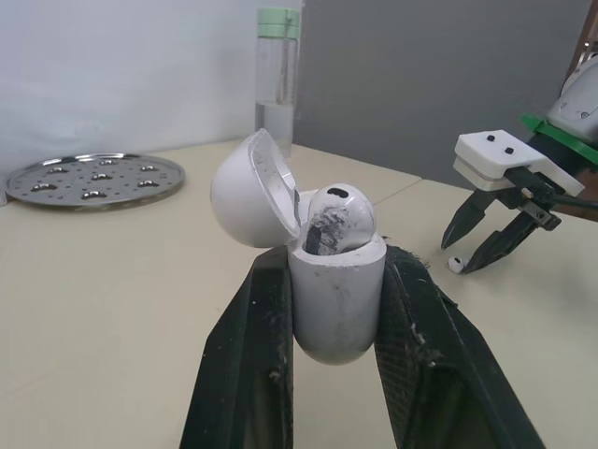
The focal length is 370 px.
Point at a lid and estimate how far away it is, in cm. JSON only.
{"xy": [254, 196], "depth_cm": 7.2}
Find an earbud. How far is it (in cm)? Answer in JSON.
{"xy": [341, 219], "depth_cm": 7.3}
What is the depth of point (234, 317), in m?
0.067
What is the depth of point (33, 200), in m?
0.398
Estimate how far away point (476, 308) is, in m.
0.295
